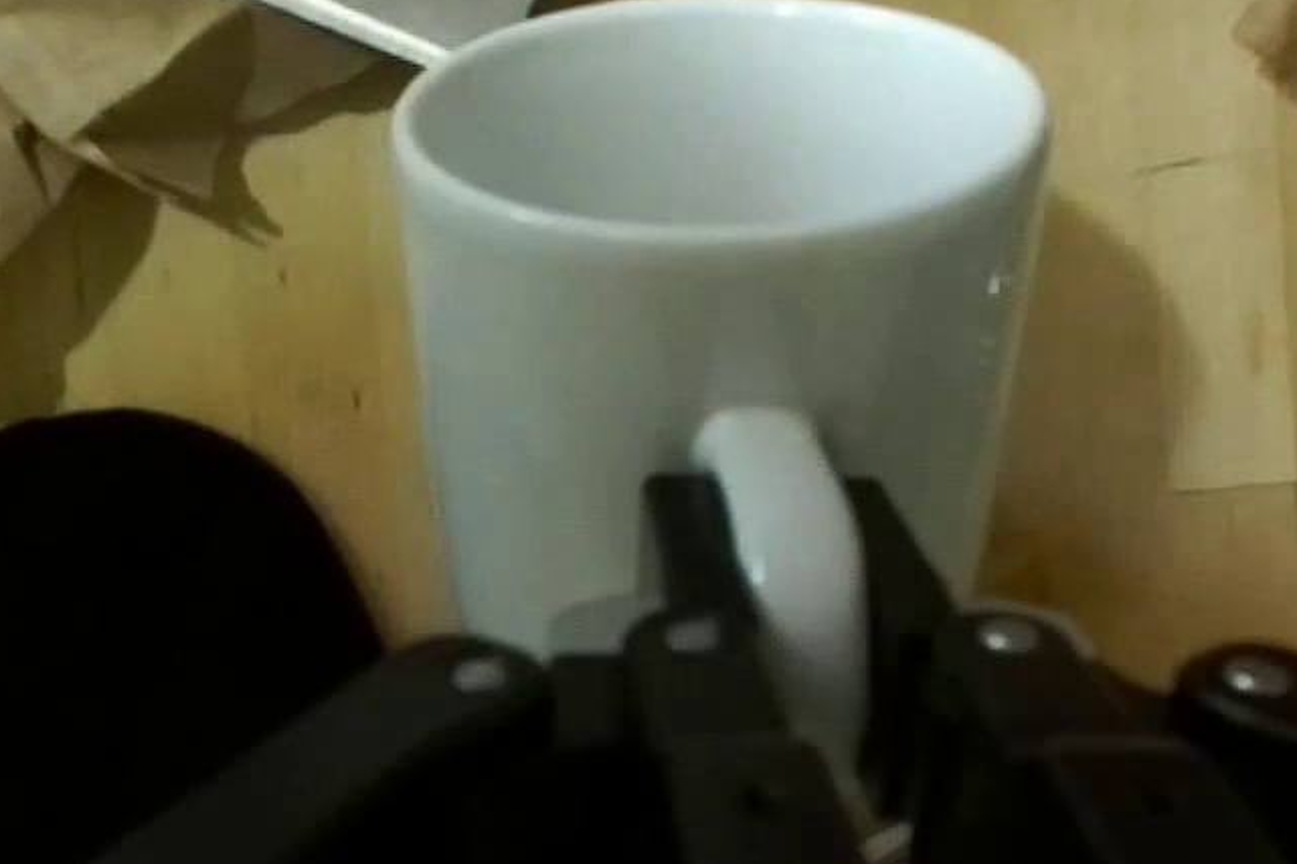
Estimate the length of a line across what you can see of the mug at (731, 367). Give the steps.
Real size ~ 7.4 cm
Edges: (414, 315), (1002, 413)
Size in pixels = sqrt((1002 - 414)**2 + (413 - 315)**2) = 596 px
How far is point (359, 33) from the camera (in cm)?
24.0
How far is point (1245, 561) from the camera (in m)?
0.270
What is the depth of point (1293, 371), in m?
0.268
